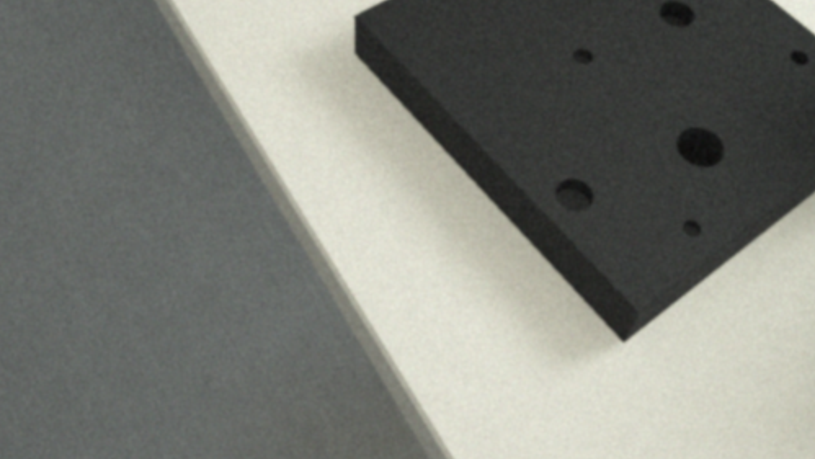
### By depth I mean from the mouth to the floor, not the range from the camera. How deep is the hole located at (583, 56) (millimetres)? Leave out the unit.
6

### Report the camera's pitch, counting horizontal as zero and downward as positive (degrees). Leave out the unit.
59

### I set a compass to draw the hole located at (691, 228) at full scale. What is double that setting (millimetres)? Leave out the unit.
8

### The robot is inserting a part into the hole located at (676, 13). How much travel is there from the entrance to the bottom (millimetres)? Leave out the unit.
12

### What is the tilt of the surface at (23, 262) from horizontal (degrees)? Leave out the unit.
0

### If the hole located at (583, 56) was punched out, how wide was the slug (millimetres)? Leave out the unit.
10

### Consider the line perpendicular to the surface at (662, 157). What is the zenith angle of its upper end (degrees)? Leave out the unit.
0

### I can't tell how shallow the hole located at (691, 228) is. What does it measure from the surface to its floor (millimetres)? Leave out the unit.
5

